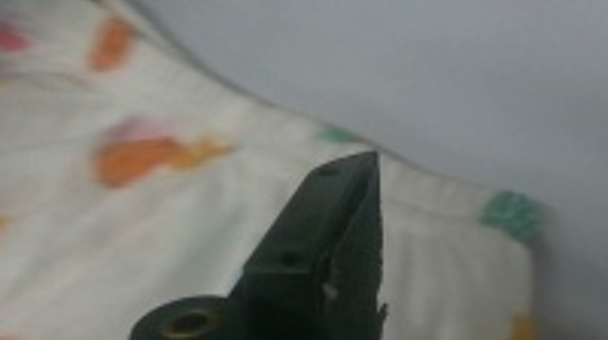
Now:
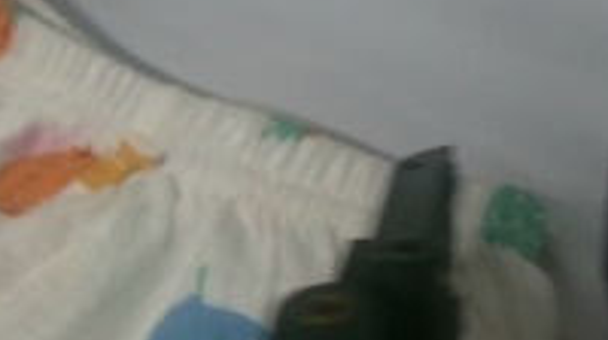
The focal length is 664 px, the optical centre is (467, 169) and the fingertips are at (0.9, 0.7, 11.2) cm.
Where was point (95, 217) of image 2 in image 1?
[179, 192]
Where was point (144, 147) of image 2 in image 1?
[221, 140]
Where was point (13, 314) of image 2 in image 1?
[114, 266]
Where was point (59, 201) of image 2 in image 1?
[150, 179]
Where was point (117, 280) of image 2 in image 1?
[197, 243]
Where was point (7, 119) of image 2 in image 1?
[111, 115]
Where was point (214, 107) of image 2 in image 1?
[280, 115]
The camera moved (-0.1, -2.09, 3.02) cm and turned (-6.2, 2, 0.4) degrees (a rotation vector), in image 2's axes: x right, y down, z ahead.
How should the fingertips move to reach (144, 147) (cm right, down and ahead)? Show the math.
Match in image 1: (221, 140)
Lens distortion: small
Corrected for the turn = (221, 140) rotated by (6.2, -2, -0.4) degrees = (191, 68)
Shift in y = 68 - 147 = -79 px
Pixels from centre = 68 - 169 = -101 px
Depth = (focal length * move down - pixels from centre * move ahead) / shift = (664 * (-2.09) - (-101) * 3.02) / (-79) = (-1387.76 - (-305.02)) / (-79) = -1082.74 / (-79) = 13.7 cm
Right of the camera = (x - centre x) * depth / focal length = (144 - 467) * 13.7 / 664 = -6.7 cm
Down from the camera = (y - centre y) * depth / focal length = (147 - 169) * 13.7 / 664 = -0.5 cm
Offset = (right, down, depth) - fingertips = (-6.7, -0.5, 13.7) - (0.9, 0.7, 11.2) = (-7.6, -1.2, 2.5) cm
Would closing now pinch that exact spot? no
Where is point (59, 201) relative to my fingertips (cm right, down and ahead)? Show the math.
Match in image 1: (150, 179)
Lens distortion: small
Corrected for the turn = (150, 179) rotated by (6.2, -2, -0.4) degrees = (119, 109)
Shift in y = 109 - 201 = -92 px
Pixels from centre = 109 - 169 = -60 px
Depth = (focal length * move down - pixels from centre * move ahead) / shift = (664 * (-2.09) - (-60) * 3.02) / (-92) = (-1387.76 - (-181.2)) / (-92) = -1206.56 / (-92) = 13.1 cm
Right of the camera = (x - centre x) * depth / focal length = (59 - 467) * 13.1 / 664 = -8.0 cm
Down from the camera = (y - centre y) * depth / focal length = (201 - 169) * 13.1 / 664 = 0.6 cm
Offset = (right, down, depth) - fingertips = (-8.0, 0.6, 13.1) - (0.9, 0.7, 11.2) = (-8.9, -0.1, 1.9) cm
Would closing now pinch that exact spot? no
